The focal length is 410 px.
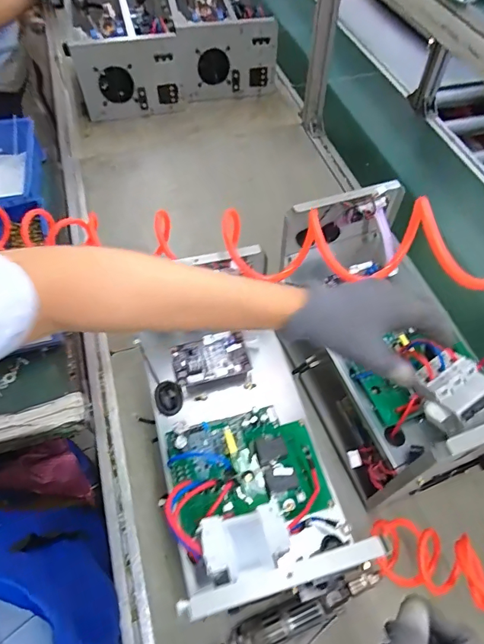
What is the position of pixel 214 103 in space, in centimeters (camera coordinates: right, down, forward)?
(-7.5, -60.6, 123.5)

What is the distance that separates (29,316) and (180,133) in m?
0.98

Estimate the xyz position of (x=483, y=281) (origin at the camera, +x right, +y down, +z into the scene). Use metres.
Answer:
(0.201, -0.030, 0.340)

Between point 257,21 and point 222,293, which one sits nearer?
point 222,293

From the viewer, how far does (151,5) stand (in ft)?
4.25

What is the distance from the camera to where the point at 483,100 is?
1298mm

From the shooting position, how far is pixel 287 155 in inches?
43.95

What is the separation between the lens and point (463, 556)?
427 mm

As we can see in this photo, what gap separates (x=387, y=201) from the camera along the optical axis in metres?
0.59

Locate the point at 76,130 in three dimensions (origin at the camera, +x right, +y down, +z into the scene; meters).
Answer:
(-0.437, -0.498, 1.159)

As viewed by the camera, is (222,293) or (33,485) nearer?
(222,293)

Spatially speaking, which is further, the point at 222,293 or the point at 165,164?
the point at 165,164

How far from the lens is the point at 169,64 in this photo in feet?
3.65

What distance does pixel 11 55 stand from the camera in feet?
3.74

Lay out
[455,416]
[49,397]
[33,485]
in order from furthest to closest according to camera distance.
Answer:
[33,485]
[49,397]
[455,416]

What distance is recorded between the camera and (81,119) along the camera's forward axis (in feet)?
3.87

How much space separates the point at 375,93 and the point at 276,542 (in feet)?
4.30

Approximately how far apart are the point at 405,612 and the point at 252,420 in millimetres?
230

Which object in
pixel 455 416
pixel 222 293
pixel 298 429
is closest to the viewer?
pixel 222 293

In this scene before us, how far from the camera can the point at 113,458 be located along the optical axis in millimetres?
643

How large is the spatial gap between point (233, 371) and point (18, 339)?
0.27 meters

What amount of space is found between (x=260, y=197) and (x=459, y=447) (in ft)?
2.68

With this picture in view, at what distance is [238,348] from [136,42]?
0.92m
